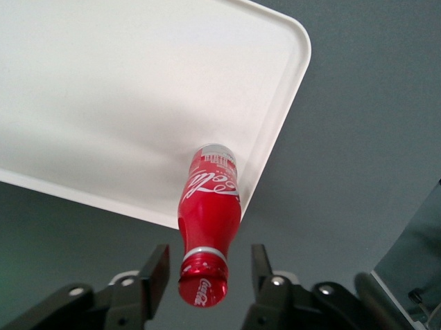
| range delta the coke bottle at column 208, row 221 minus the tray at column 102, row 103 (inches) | -4 |
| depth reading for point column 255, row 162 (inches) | 12 |
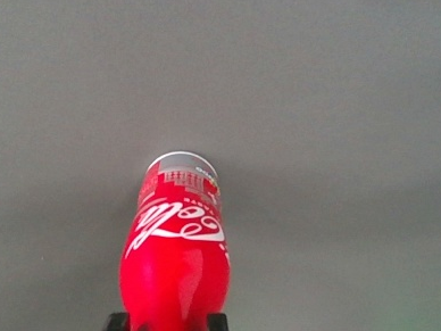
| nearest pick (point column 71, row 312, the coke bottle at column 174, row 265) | coke bottle at column 174, row 265 |
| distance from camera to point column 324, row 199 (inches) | 12 |
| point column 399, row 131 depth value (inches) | 12 |
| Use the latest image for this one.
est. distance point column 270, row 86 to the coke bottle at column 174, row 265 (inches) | 6 |
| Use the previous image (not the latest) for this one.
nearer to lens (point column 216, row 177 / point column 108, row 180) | point column 216, row 177 |
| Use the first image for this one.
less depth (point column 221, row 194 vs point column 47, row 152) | point column 221, row 194 |
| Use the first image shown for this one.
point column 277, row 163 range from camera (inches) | 12 |
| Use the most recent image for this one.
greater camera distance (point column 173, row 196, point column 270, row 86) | point column 270, row 86 |
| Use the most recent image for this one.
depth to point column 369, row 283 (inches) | 13 |
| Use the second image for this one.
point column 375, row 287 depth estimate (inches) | 13 |
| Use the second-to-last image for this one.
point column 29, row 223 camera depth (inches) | 13 |
